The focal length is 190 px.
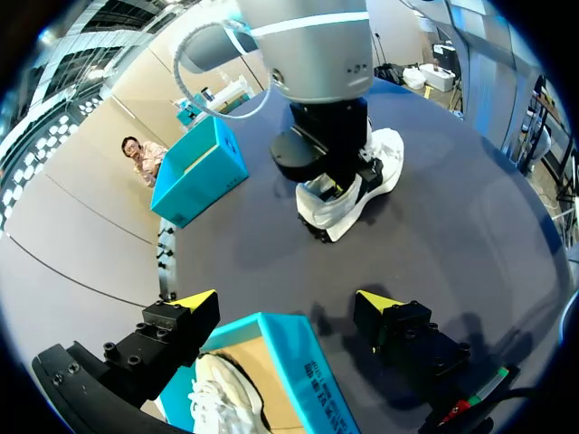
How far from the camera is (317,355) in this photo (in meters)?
0.24

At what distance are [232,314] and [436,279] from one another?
0.40 metres

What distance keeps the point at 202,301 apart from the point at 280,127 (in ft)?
2.11

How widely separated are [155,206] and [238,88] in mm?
1525

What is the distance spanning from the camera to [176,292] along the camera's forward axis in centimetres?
155.2

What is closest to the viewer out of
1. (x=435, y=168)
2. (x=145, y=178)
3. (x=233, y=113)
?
(x=435, y=168)

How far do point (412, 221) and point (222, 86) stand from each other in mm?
2446

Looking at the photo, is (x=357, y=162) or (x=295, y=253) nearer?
(x=357, y=162)

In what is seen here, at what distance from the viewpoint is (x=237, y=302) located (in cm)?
37.3

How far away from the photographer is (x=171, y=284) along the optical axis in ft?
5.41

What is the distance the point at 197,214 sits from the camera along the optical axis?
57.3 cm

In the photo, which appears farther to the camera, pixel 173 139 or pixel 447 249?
pixel 173 139

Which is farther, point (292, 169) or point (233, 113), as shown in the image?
point (233, 113)

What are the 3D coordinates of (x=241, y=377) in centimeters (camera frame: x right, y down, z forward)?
(-8.6, 28.9, 26.0)

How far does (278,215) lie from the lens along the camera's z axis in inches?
17.05

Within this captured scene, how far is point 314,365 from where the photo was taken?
211mm

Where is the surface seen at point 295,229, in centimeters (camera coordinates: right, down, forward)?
(1.6, 1.5, 39.7)

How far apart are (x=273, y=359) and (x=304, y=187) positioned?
25.2 cm

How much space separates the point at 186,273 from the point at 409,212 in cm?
56.9

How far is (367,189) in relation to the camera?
0.32 metres

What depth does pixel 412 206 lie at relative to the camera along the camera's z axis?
0.31 metres

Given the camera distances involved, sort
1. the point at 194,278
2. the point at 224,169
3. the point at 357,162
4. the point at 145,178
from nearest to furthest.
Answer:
the point at 357,162
the point at 194,278
the point at 224,169
the point at 145,178

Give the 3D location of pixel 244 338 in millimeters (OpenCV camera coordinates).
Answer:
(-74, 202, 281)
